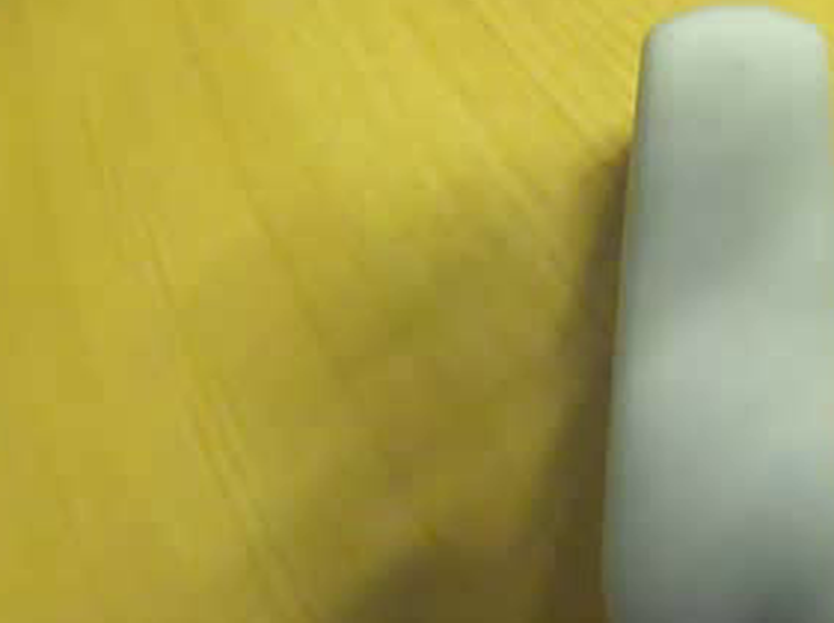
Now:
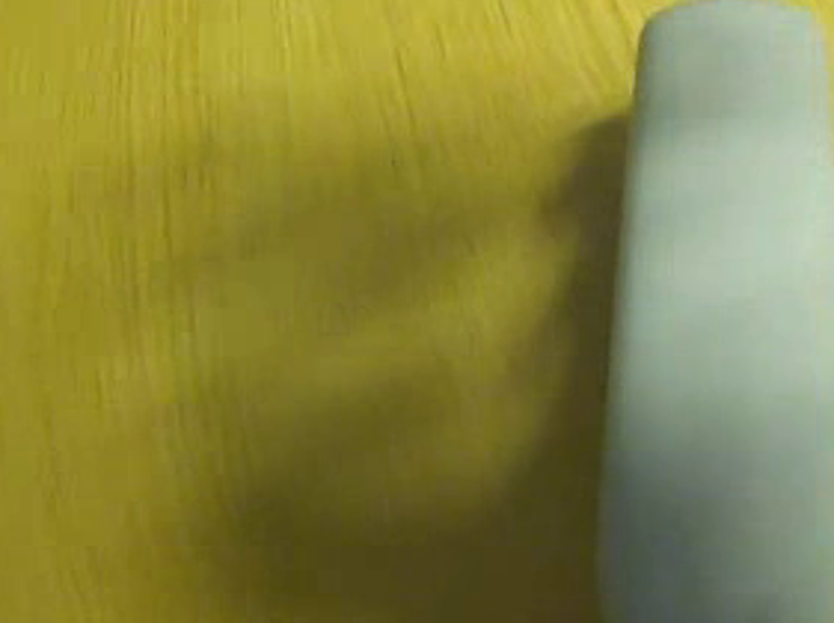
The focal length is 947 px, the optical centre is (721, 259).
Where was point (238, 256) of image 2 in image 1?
out of view
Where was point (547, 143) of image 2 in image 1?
out of view
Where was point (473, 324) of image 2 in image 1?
out of view
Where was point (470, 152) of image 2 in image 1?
out of view
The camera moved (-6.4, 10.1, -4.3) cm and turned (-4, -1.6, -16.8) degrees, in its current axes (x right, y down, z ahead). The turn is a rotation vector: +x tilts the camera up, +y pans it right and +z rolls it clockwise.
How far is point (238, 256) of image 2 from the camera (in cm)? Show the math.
In image 1: out of view, so can't triangulate
Depth ≈ 19.5 cm
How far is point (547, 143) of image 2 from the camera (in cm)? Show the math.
In image 1: out of view, so can't triangulate
Depth ≈ 20.2 cm
